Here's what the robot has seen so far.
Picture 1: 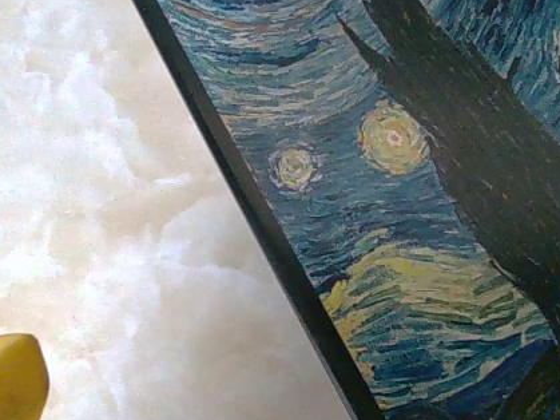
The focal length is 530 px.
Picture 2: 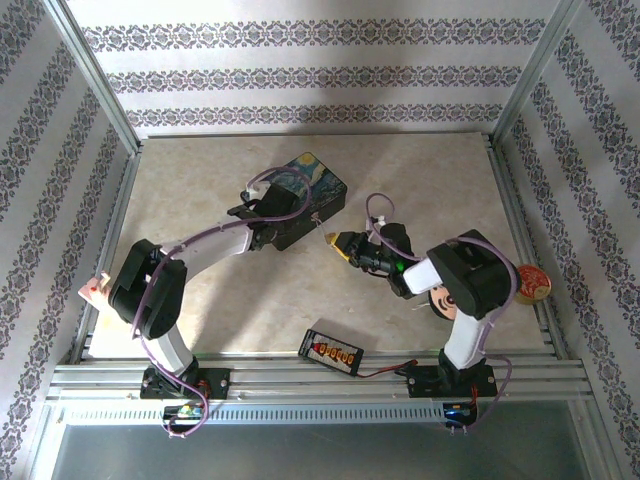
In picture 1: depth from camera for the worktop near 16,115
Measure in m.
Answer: 0.221 meters
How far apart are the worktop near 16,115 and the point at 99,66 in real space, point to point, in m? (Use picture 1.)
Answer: 0.040 meters
